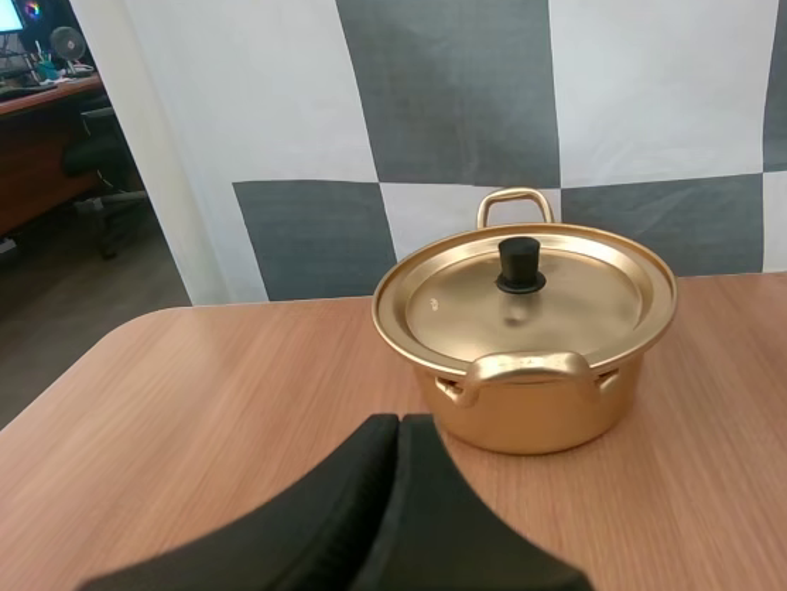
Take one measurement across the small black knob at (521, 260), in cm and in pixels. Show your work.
Real span ≈ 3.2 cm
Edge pixels: (521, 236), (521, 294)
Span in the image = 294 - 236 = 58 px
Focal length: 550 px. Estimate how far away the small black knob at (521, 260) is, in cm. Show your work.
Depth = focal length * real span / span in the image = 550 * 3.2 / 58 = 30.3 cm
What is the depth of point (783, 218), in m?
0.43
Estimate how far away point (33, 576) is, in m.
0.27
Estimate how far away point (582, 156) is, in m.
0.44
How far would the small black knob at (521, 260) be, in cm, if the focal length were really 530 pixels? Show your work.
Depth = focal length * real span / span in the image = 530 * 3.2 / 58 = 29.2 cm
